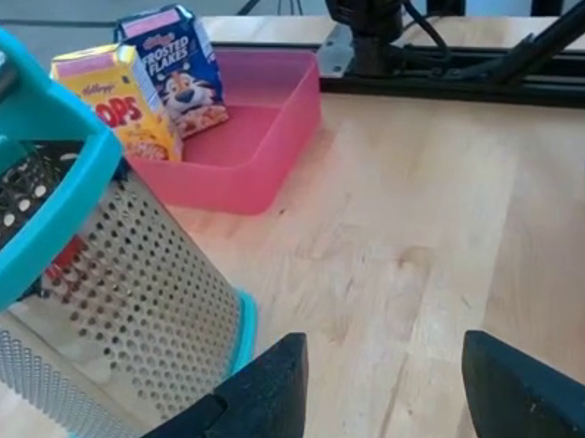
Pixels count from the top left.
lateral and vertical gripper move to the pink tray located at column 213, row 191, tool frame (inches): left: 4.9, down: 1.2
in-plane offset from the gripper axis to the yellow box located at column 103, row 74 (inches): left: 8.9, up: 2.9
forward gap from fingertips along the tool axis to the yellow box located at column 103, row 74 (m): 0.369
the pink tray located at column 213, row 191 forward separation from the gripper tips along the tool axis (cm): 33.6
